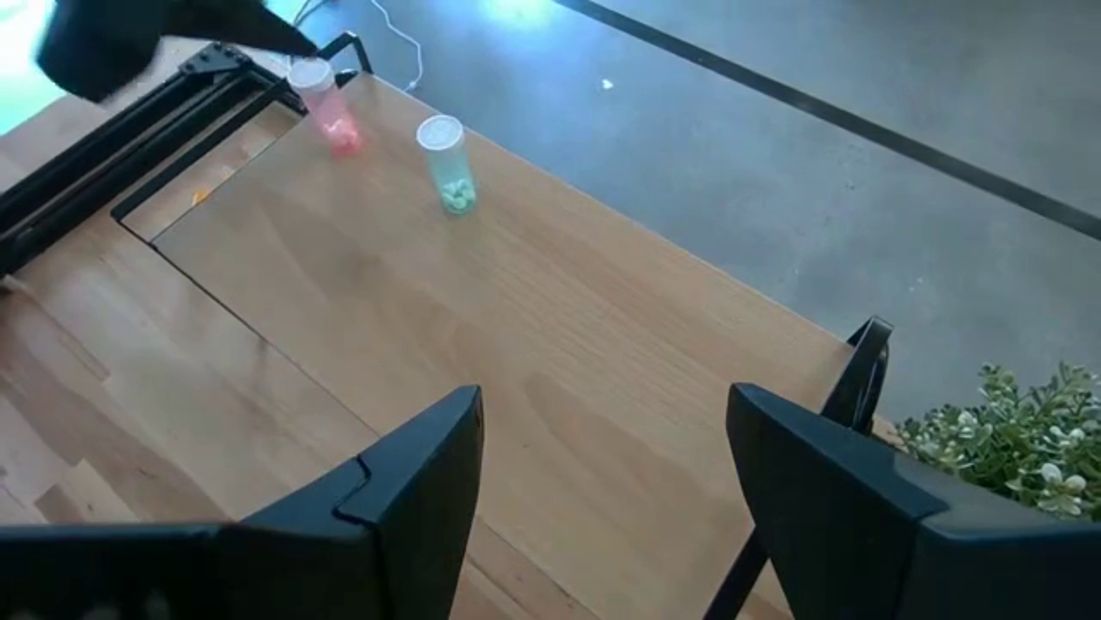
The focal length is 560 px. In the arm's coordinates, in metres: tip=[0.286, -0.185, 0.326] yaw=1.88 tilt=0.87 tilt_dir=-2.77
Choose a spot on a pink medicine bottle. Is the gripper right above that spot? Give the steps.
Pink medicine bottle: pixel (329, 107)
Spot straight below the gripper: (611, 538)
Gap right in the picture ~ -0.173 m
Gap up in the picture ~ 0.256 m
Picture right, in the arm's axes = (cos(yaw), sin(yaw)) = (cos(1.88), sin(1.88)) = (-0.304, 0.953)
Picture up, in the arm's axes = (-sin(yaw), cos(yaw)) = (-0.953, -0.304)
Move = gap right * picture right + gap up * picture up = -0.173 * (-0.304, 0.953) + 0.256 * (-0.953, -0.304) = (-0.191, -0.243) m
Target = tip + move = (0.286, -0.185) + (-0.191, -0.243) = (0.095, -0.428) m
Distance to move = sqrt((-0.191)**2 + (-0.243)**2) = 0.309 m
Lined up (within 0.02 m)? 0.309 >= 0.02, so no
